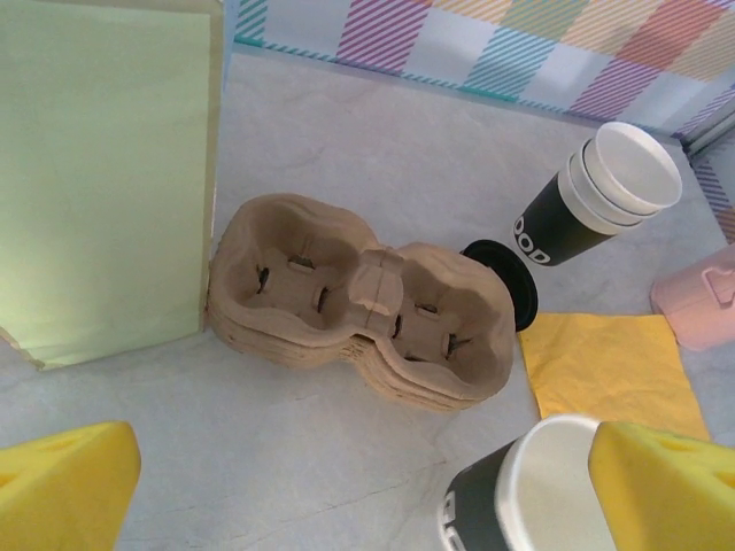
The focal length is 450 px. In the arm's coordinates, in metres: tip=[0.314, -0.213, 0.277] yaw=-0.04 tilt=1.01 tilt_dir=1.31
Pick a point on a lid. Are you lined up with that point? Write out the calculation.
Lid: pixel (494, 255)
Spot straight below the gripper: (237, 506)
Offset right in the picture ≈ 0.209 m
Offset up in the picture ≈ 0.215 m
Picture right, in the arm's axes = (cos(yaw), sin(yaw)) = (cos(-0.04), sin(-0.04)) = (0.999, -0.040)
Picture up, in the arm's axes = (-sin(yaw), cos(yaw)) = (0.040, 0.999)
Move = offset right * picture right + offset up * picture up = 0.209 * (0.999, -0.040) + 0.215 * (0.040, 0.999) = (0.217, 0.206) m
Target = tip + move = (0.314, -0.213) + (0.217, 0.206) = (0.531, -0.007) m
Distance to move = sqrt(0.217^2 + 0.206^2) = 0.299 m
Lined up (within 0.02 m)? 0.299 >= 0.02, so no
